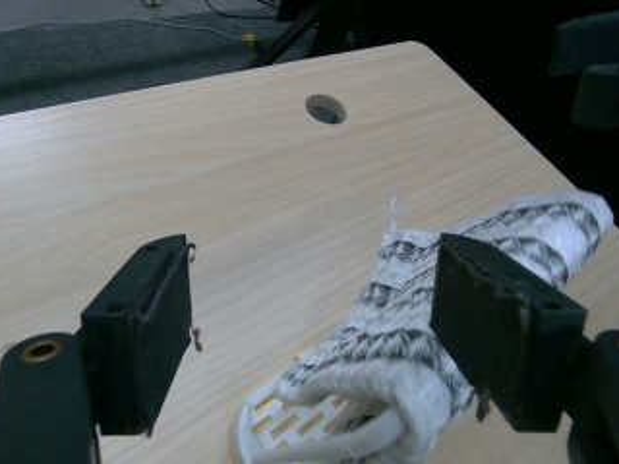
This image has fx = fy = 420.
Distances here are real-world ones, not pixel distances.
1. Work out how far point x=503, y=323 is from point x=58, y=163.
About 14.3 inches, straight-line.
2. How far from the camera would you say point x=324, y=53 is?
Approximately 59.9 inches.
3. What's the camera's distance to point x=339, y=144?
Somewhere near 17.8 inches.
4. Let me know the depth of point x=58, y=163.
13.1 inches, roughly.
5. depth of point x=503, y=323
About 2.9 inches.
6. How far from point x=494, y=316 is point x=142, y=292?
About 2.4 inches.
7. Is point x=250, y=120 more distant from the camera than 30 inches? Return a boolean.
false
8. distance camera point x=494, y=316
Its depth is about 3.0 inches.
